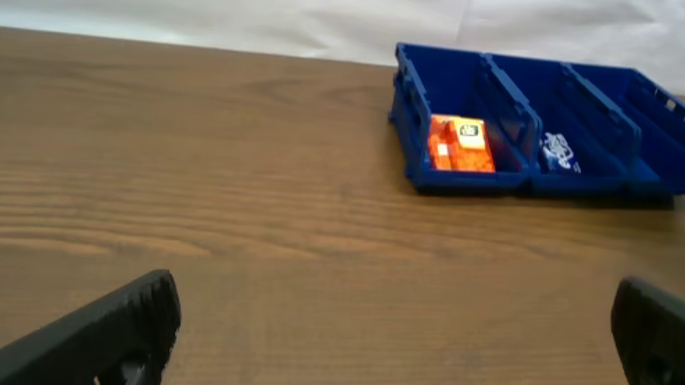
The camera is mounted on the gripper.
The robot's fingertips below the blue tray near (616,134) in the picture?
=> Yes.
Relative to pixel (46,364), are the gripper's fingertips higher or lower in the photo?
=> Higher.
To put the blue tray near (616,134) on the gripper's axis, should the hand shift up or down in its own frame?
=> Down.
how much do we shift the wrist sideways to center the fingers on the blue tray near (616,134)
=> Right 7.5 inches.
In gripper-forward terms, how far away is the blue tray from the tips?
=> ~12.3 inches.
